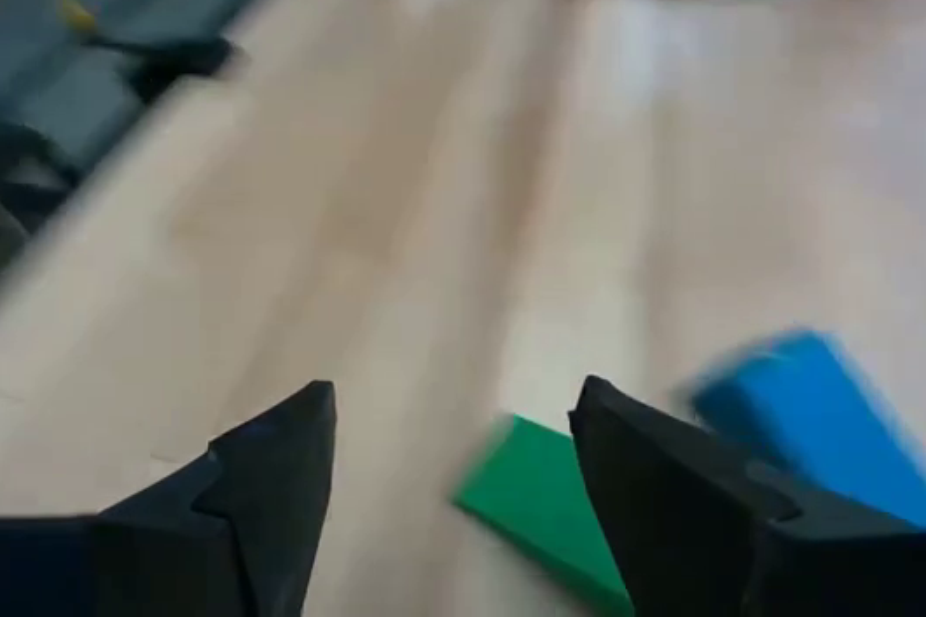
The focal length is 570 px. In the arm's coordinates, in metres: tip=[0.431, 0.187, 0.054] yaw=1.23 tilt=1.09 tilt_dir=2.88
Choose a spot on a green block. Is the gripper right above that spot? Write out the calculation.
Green block: pixel (532, 502)
Going straight down, the gripper lands at: (474, 501)
Error right in the image: about 0.014 m
Error up in the image: about -0.003 m
Image right, in the arm's axes = (cos(yaw), sin(yaw)) = (cos(1.23), sin(1.23)) = (0.334, 0.942)
Image up, in the arm's axes = (-sin(yaw), cos(yaw)) = (-0.942, 0.334)
Move = error right * image right + error up * image up = 0.014 * (0.334, 0.942) + (-0.003) * (-0.942, 0.334) = (0.008, 0.012) m
New position = tip + move = (0.431, 0.187) + (0.008, 0.012) = (0.439, 0.199) m
Distance to move = sqrt(0.008^2 + 0.012^2) = 0.014 m
Lined up (within 0.02 m)? 0.014 < 0.02, so yes
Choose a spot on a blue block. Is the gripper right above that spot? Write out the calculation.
Blue block: pixel (813, 416)
Going straight down, the gripper lands at: (474, 501)
Error right in the image: about 0.081 m
Error up in the image: about 0.010 m
Image right, in the arm's axes = (cos(yaw), sin(yaw)) = (cos(1.23), sin(1.23)) = (0.334, 0.942)
Image up, in the arm's axes = (-sin(yaw), cos(yaw)) = (-0.942, 0.334)
Move = error right * image right + error up * image up = 0.081 * (0.334, 0.942) + 0.010 * (-0.942, 0.334) = (0.018, 0.080) m
New position = tip + move = (0.431, 0.187) + (0.018, 0.080) = (0.449, 0.267) m
Distance to move = sqrt(0.018^2 + 0.080^2) = 0.082 m
Lined up (within 0.02 m)? 0.082 >= 0.02, so no
